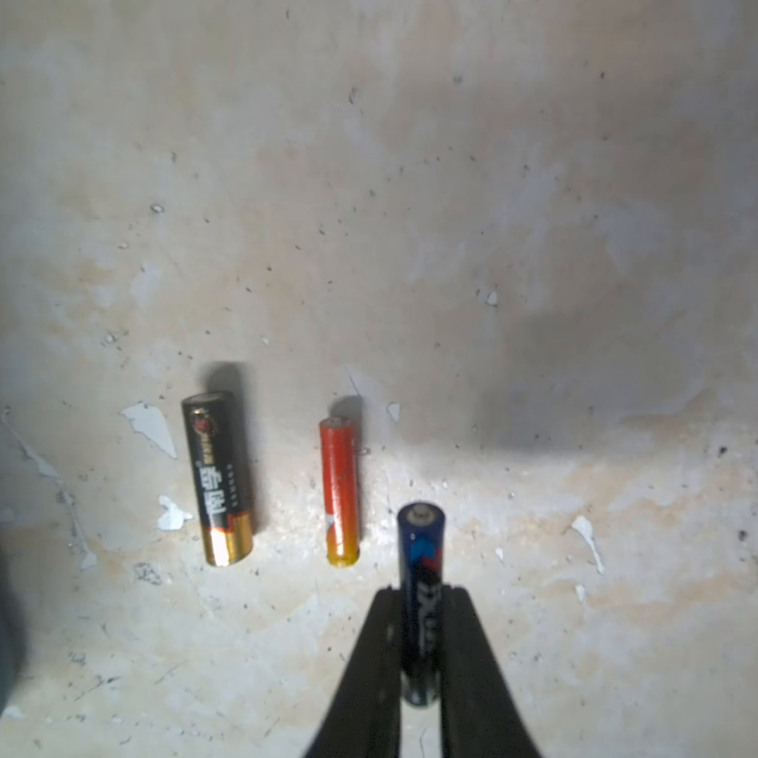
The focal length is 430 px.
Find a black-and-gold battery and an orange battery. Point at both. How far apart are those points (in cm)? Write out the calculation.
Black-and-gold battery: pixel (218, 478), depth ≈ 12.4 cm
Orange battery: pixel (341, 491), depth ≈ 12.7 cm
Gap in the image plane ≈ 3.6 cm
Depth gap = 12.7 − 12.4 = 0.3 cm
Total distance = √(gap in the image plane² + depth gap²) = √(3.6² + 0.3²) = 3.6 cm
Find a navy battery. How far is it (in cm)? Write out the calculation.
Location: (420, 544)
Edges: (421, 501), (421, 707)
Apparent span = 707 − 501 = 206 px
Physical span ≈ 4.2 cm
Depth = focal length × physical span ÷ apparent span = 430 × 4.2 ÷ 206 = 8.8 cm
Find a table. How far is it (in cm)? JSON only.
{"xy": [638, 330], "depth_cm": 12.4}
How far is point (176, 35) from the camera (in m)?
0.116
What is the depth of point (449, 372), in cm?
12.9
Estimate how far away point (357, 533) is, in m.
0.133
